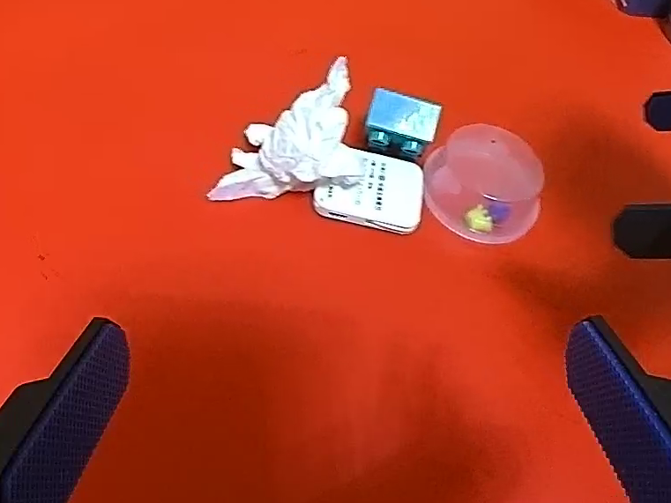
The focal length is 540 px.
**When the small blue box at column 403, row 120 is moved to the crumpled white tissue, does it go right or left in the photo?**
left

**Is the small blue box at column 403, row 120 less than 10 millimetres wide?**
No.

